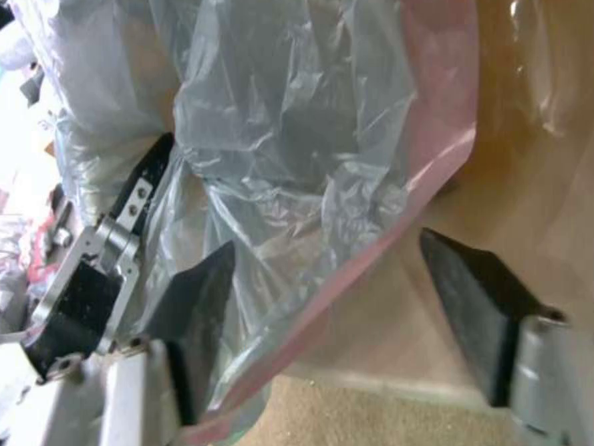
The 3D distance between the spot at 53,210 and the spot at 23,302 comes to 0.31 m.
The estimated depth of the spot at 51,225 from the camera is 1.41 m.
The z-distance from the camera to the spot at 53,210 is 1.46 m.
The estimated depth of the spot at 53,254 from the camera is 1.37 m.
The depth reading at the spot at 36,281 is 1.34 m.
